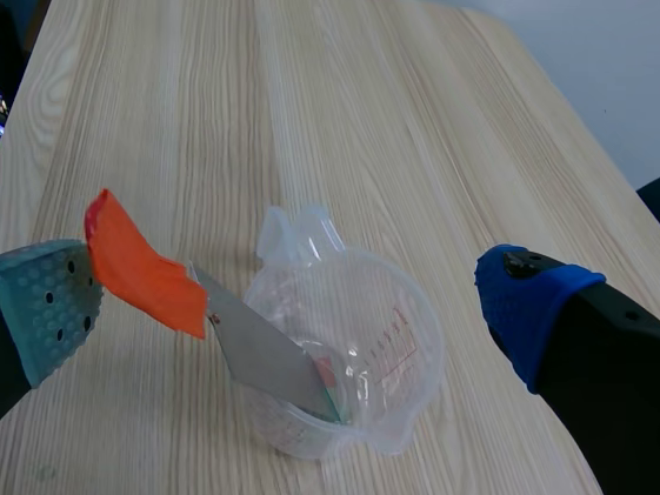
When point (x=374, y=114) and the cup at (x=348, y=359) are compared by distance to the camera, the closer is the cup at (x=348, y=359).
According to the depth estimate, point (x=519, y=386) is 31 cm from the camera.
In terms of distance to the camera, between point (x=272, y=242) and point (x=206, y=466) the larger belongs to point (x=272, y=242).
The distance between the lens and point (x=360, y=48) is 53 cm.
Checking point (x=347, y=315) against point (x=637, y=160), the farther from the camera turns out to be point (x=637, y=160).
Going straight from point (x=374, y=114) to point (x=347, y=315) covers 25 cm.
